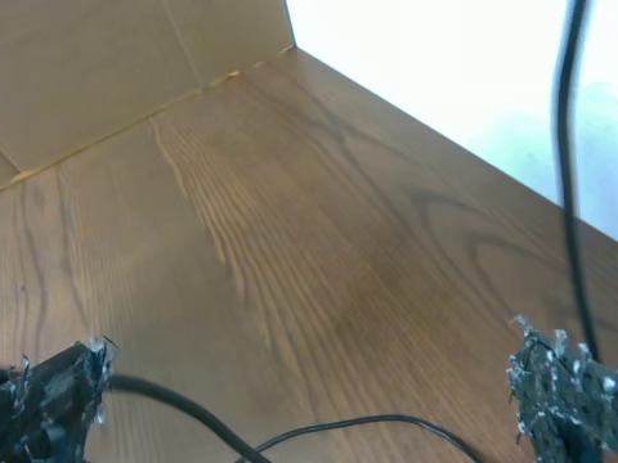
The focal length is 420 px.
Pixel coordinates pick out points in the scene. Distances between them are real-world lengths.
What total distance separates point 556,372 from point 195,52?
2.773 feet

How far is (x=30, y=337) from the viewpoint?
51.1 cm

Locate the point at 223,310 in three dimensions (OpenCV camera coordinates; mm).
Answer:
(-98, 91, 475)

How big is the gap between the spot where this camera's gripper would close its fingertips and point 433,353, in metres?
0.333

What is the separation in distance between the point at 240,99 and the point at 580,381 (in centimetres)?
78.1

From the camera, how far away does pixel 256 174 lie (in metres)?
0.626

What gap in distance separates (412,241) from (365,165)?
0.497 feet

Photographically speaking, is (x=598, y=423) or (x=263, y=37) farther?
(x=263, y=37)

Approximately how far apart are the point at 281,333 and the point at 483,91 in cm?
35.7

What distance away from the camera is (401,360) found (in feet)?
1.303

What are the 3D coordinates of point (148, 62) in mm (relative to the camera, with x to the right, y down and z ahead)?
(-299, -316, 764)

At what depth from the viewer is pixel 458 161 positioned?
552mm

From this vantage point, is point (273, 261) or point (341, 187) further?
point (341, 187)

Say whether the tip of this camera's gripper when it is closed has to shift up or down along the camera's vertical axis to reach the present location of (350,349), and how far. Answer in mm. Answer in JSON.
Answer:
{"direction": "down", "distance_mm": 82}

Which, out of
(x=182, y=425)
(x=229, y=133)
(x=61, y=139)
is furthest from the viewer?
(x=61, y=139)

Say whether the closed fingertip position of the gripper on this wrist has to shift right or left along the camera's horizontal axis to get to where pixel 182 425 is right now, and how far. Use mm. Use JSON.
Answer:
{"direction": "left", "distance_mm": 119}

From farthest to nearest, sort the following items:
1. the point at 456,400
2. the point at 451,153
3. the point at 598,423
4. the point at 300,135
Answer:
the point at 300,135
the point at 451,153
the point at 456,400
the point at 598,423

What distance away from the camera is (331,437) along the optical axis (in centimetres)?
36.5

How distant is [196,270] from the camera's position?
1.722 ft

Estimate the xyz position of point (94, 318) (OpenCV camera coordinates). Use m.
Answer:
(-0.267, 0.108, 0.509)

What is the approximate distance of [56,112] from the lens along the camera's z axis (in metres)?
0.736

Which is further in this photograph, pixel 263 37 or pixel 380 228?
pixel 263 37

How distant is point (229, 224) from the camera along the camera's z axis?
1.859 feet

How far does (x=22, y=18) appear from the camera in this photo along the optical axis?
63.7cm

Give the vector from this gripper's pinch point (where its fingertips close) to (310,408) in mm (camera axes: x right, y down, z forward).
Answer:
(5, 129, 290)

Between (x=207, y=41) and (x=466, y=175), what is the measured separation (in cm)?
55.4

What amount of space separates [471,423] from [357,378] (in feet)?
0.336
